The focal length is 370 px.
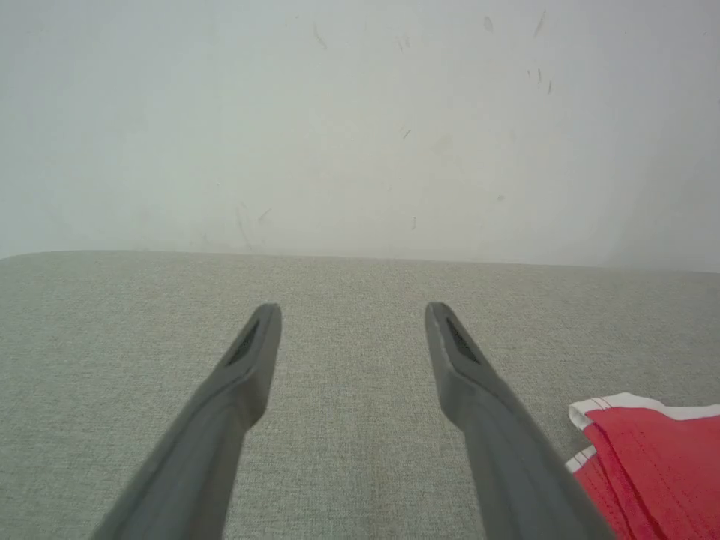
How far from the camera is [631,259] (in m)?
0.608

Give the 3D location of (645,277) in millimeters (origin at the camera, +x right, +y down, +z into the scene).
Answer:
(344, 10, 435)

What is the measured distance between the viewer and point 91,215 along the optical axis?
54.8 centimetres

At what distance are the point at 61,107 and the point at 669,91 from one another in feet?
2.645

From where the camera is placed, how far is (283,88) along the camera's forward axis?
0.463 metres

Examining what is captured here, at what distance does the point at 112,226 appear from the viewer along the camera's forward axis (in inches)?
21.94

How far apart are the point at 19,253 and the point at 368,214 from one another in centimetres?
55.7

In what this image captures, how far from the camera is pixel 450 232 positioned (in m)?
0.574

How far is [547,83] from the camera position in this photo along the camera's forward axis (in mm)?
464

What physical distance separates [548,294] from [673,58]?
1.237 ft

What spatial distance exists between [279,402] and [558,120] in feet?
1.638

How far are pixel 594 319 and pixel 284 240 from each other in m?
0.421

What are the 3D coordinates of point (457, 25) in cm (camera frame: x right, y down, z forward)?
(11.6, -29.3, 42.9)

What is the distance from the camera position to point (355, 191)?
537 millimetres

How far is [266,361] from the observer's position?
0.086m

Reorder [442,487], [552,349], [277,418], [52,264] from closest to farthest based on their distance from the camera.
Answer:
[442,487] < [277,418] < [552,349] < [52,264]

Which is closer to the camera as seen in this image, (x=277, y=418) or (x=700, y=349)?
(x=277, y=418)

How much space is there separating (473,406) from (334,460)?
0.498ft

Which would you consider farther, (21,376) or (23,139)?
(23,139)

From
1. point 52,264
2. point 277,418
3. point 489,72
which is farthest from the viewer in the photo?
point 489,72

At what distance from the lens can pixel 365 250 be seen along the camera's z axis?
587mm

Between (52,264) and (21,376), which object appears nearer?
(21,376)

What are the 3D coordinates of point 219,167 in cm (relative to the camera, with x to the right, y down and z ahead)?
(-19.7, -14.3, 51.5)
